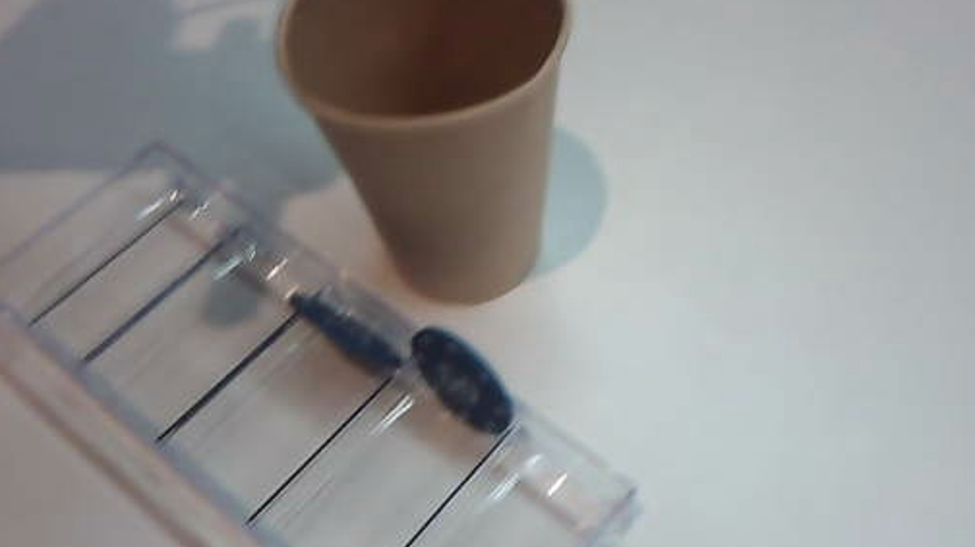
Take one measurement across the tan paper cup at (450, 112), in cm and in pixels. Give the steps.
True size ≈ 6.7 cm
Endpoints: (295, 92), (550, 126)
Size in the image = √((550 - 295)² + (126 - 92)²) = 257 px
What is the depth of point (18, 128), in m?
0.343
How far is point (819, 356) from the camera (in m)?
0.279
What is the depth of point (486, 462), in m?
0.265
